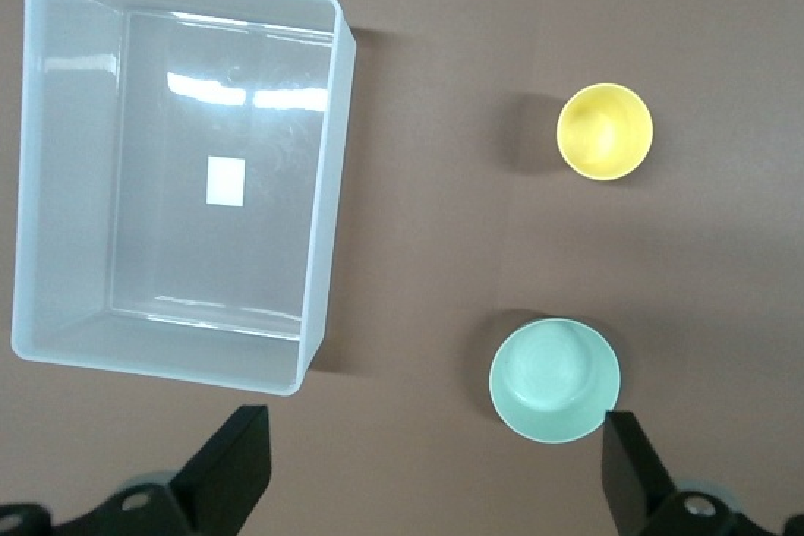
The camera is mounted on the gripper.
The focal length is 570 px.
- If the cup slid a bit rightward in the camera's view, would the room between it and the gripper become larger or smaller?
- larger
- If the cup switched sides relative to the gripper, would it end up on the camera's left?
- yes
